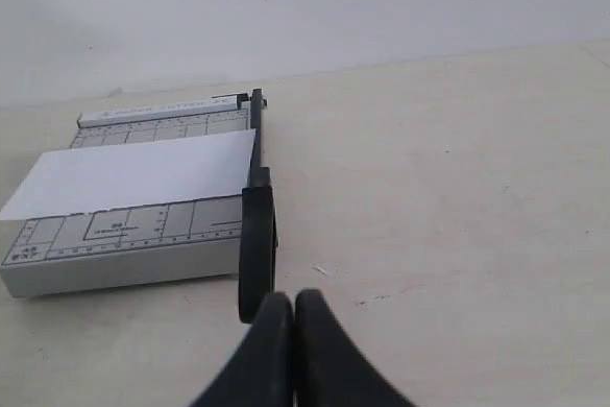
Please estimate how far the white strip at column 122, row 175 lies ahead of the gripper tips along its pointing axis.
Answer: 0.317 m
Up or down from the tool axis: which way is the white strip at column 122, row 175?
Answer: down
